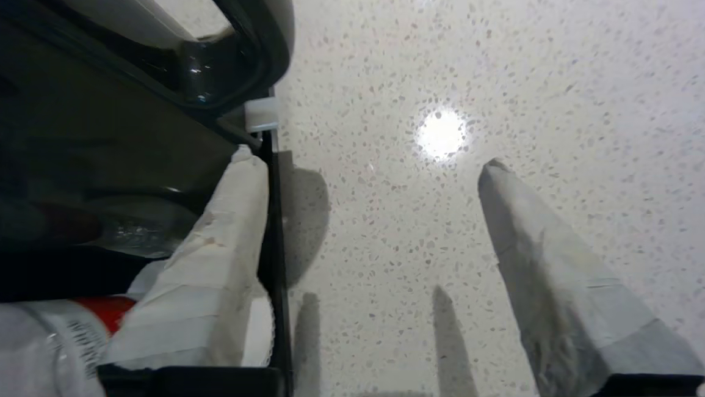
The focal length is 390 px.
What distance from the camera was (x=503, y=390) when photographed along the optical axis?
22.1cm

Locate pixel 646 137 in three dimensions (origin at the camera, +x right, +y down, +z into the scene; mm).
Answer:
(166, -34, 227)

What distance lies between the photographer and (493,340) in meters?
0.225

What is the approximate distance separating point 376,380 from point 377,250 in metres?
0.075

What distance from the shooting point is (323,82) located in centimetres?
26.4

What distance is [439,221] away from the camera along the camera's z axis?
0.238 meters

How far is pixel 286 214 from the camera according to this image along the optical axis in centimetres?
25.5

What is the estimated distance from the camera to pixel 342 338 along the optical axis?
0.237 meters

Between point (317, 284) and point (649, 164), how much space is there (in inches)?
7.97

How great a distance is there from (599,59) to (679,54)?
0.041 metres

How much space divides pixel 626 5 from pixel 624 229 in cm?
13.3

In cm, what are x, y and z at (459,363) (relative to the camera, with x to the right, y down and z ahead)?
(6.0, 9.3, 22.5)

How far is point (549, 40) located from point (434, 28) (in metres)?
0.070

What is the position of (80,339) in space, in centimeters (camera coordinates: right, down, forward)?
(-10.3, 5.3, 14.6)

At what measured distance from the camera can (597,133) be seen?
9.12 inches

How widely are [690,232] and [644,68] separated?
96 mm

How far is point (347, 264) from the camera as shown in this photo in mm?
243

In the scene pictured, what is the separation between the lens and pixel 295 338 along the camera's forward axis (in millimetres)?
244
